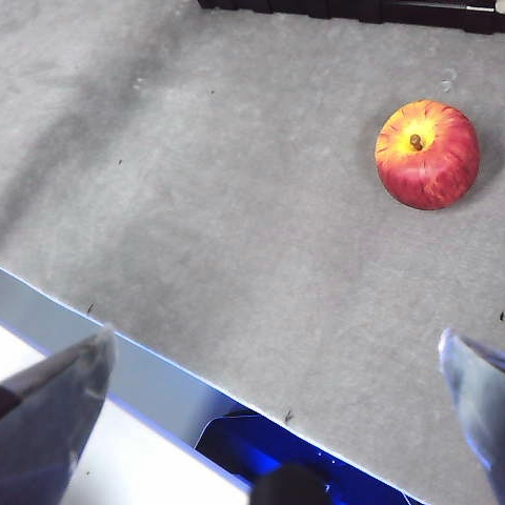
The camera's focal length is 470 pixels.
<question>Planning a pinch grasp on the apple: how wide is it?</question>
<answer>roughly 6.8 cm</answer>
